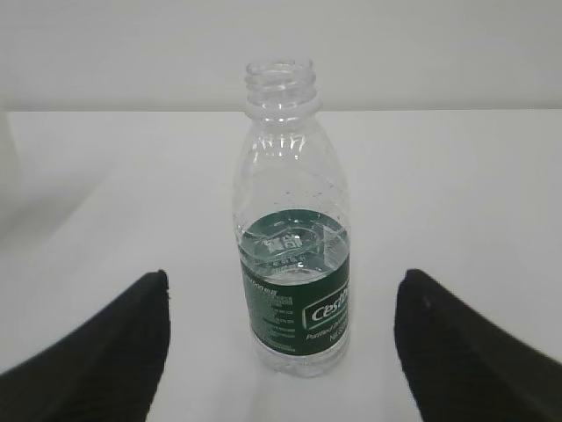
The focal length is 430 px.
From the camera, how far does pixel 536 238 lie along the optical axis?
325 mm

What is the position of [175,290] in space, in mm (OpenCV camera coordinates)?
(-78, 69, 312)

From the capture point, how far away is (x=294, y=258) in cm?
20.2

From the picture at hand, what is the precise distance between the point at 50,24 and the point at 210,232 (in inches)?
14.47

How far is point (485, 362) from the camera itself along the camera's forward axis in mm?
74

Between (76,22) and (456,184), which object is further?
(76,22)

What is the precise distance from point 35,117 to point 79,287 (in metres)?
0.366

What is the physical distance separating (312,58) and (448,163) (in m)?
0.204

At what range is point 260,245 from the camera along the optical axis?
20.4cm

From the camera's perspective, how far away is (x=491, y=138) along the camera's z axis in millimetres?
450

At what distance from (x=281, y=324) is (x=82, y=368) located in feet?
0.505

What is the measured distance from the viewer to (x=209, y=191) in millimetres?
411

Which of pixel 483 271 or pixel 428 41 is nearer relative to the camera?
pixel 483 271

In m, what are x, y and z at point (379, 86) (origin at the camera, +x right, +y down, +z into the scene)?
(0.117, -0.131, 0.523)

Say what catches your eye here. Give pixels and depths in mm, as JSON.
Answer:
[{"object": "bottle", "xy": [294, 264], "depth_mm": 202}]

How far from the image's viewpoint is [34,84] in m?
0.585

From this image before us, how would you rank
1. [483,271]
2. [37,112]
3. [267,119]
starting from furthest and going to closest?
[37,112]
[483,271]
[267,119]

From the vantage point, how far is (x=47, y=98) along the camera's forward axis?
0.597 m
